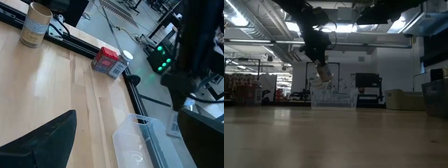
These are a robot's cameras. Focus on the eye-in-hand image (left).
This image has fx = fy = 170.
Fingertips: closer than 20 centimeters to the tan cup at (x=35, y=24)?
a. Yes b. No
b
